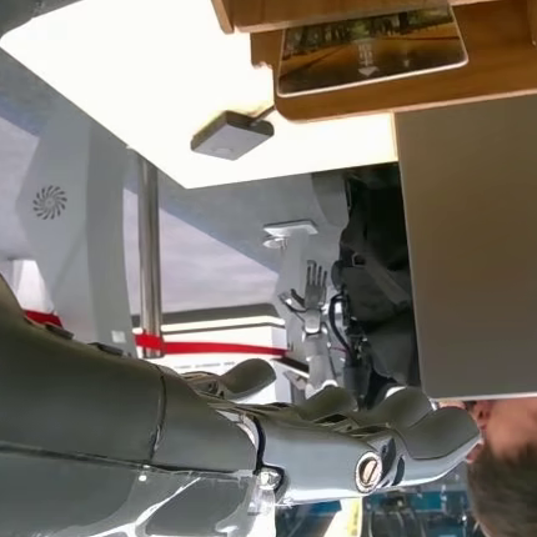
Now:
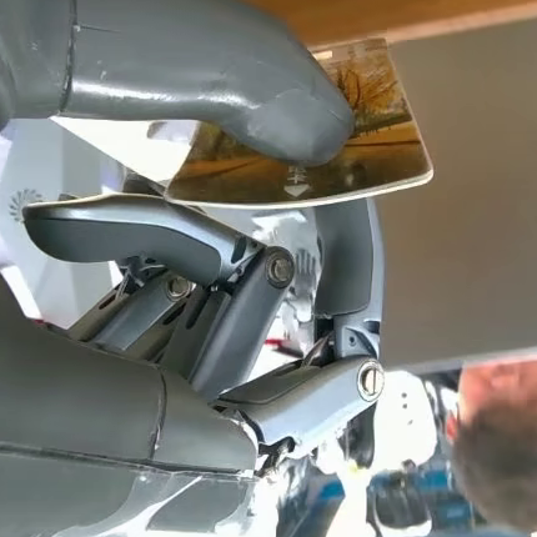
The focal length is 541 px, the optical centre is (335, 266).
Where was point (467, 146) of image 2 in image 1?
[521, 182]
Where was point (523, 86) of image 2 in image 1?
out of view
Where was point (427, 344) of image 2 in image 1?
[476, 372]
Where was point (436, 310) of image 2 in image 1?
[486, 340]
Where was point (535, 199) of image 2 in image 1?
out of view
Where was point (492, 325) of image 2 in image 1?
out of view
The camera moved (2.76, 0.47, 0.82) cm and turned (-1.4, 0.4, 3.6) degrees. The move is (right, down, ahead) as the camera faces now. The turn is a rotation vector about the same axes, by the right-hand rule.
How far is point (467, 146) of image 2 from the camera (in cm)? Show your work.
Same point in image 1: (521, 182)
Lens distortion: small
Corrected for the turn = (521, 182) rotated by (1.4, -0.4, -3.6) degrees = (512, 157)
Parallax in x = 512 - 467 = 45 px
Pixels from centre = 512 - 335 = 177 px
Depth = (focal length * move right - pixels from centre * move ahead) / parallax = (541 * 2.76 - 177 * 0.82) / 45 = (1493.16 - 145.14) / 45 = 1348.02 / 45 = 30.0 cm
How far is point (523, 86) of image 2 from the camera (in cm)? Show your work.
Same point in image 1: out of view, so can't triangulate
Estimated depth: about 30.9 cm
